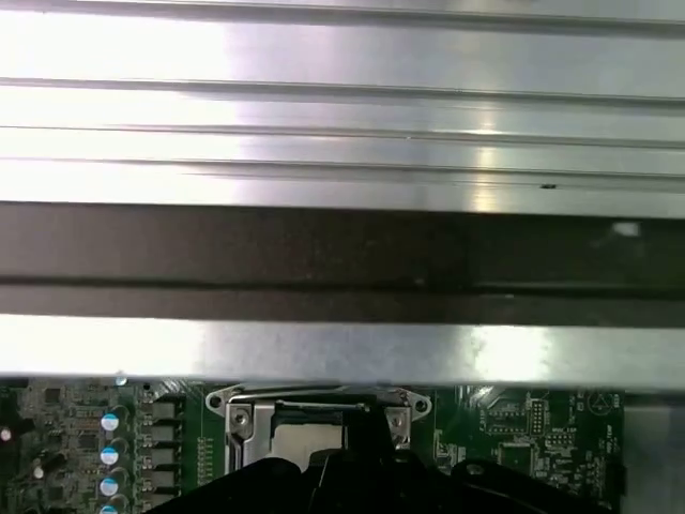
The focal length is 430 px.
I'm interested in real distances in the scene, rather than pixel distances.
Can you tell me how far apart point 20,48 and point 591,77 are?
29.5cm

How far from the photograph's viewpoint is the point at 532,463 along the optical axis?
197 millimetres

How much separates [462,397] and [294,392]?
0.077 m

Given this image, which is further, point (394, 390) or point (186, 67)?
point (186, 67)

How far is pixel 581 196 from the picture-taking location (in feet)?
0.729

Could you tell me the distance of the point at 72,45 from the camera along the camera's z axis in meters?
0.215

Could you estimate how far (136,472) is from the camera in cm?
19.3

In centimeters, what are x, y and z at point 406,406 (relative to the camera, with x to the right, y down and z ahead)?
(3.0, 6.6, 19.2)

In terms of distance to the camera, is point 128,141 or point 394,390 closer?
point 394,390

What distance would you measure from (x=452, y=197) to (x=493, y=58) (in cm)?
7.5

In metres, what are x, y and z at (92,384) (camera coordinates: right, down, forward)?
(-0.113, 0.056, 0.192)

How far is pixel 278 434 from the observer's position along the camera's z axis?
18.7 cm

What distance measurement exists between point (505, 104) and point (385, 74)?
0.065 m

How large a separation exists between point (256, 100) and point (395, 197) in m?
0.088

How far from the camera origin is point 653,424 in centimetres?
21.2

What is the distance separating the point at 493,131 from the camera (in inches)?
8.77

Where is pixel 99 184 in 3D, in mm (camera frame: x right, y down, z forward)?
(-125, -40, 218)

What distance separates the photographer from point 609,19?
218 mm

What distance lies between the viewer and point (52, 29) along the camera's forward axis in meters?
0.214

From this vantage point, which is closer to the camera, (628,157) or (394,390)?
(394,390)

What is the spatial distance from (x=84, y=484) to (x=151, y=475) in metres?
0.032
